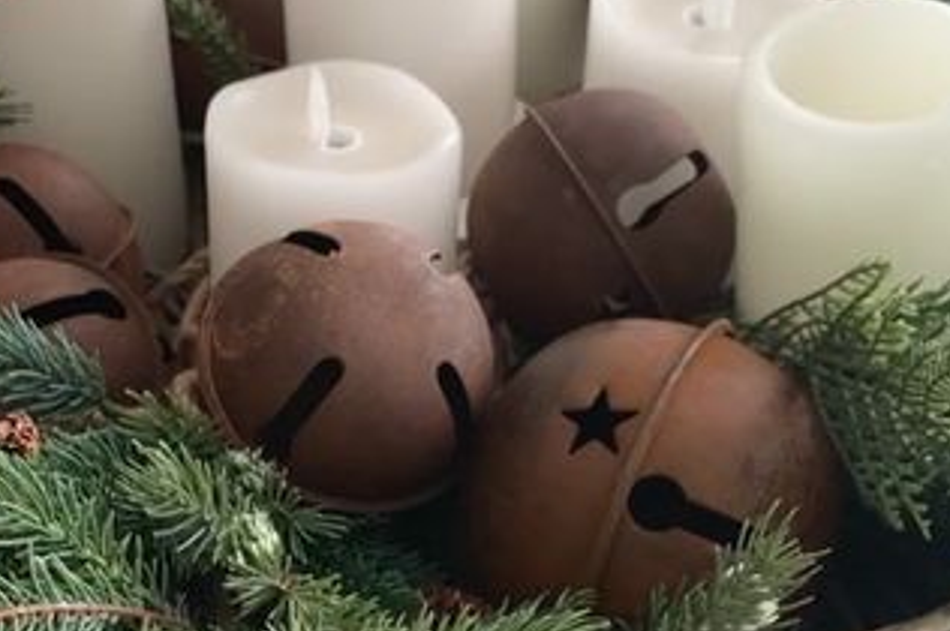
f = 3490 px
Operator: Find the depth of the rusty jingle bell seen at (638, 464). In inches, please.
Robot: About 38.0 inches.
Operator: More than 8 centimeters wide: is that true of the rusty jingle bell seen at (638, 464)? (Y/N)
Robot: Y
